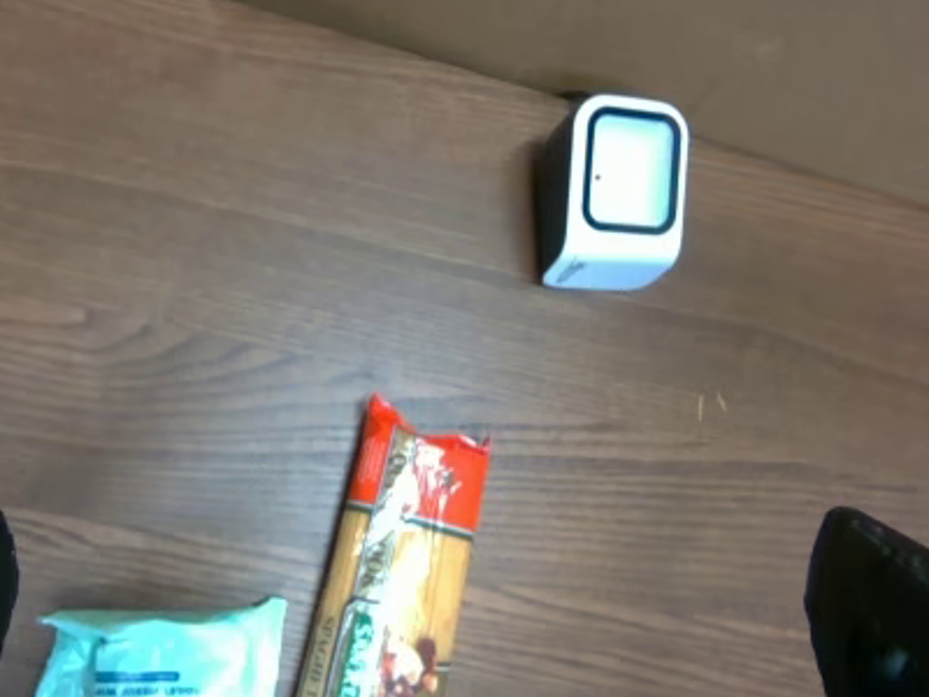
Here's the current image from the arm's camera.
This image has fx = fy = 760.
hmm, the orange-ended packet at pixel column 379, row 654... left of my hand or right?
Answer:
left
What is the up/down distance the TCP must travel in the tool frame to align with the orange-ended packet at pixel column 379, row 654? In cm, please. No need to be exact. Number only. Use signs: + is up.
Answer:
-31
Would the hand remain short of the orange-ended packet at pixel column 379, row 654 following a 46 centimetres forward move along its axis? Write 1 for yes and 0 for no.
Answer:
0
